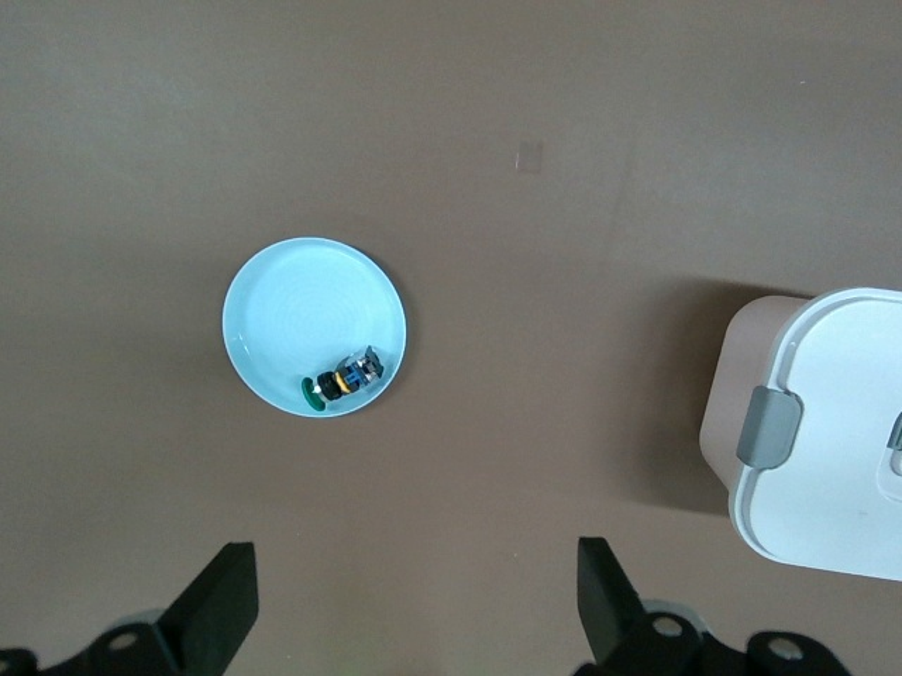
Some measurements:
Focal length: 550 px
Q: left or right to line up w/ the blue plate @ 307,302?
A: left
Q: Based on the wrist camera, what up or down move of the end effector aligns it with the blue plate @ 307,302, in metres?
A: up 0.070
